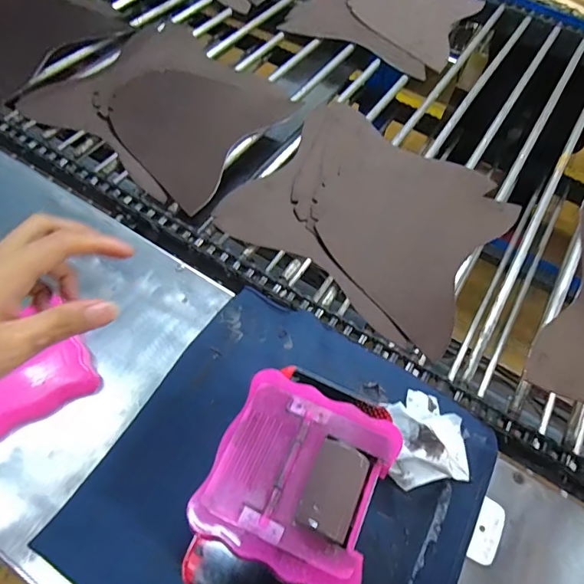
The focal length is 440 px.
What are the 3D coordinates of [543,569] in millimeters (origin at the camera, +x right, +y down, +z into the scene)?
(212, 234, 371)

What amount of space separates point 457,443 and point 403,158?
1.314 ft

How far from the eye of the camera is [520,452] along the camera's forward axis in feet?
1.479

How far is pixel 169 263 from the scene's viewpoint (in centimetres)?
49.4

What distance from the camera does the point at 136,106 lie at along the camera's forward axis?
2.105 ft

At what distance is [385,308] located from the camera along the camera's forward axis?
0.497 metres

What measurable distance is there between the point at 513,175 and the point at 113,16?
72.9 cm

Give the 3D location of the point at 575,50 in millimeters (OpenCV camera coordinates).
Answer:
(529, -451, 822)

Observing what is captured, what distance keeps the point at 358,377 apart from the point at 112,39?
2.332ft

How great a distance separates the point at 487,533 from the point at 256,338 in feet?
0.880

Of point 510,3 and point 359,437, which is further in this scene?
point 510,3

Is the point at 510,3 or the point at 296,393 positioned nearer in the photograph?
the point at 296,393

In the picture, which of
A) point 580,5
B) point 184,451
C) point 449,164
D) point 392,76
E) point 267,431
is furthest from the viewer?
point 580,5

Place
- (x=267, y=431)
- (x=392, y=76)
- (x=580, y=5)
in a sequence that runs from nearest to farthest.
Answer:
(x=267, y=431), (x=392, y=76), (x=580, y=5)

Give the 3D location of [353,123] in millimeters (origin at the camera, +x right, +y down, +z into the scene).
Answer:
(92, -252, 660)

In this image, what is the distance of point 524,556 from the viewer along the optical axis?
0.371 metres

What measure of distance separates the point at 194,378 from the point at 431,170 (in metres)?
0.438

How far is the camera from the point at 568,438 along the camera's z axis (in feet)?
1.470

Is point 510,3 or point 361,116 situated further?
point 510,3

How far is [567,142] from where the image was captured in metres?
0.680

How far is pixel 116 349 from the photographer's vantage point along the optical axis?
1.456ft

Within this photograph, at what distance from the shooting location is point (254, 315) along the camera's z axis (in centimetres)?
45.9

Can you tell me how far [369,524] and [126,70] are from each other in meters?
0.705
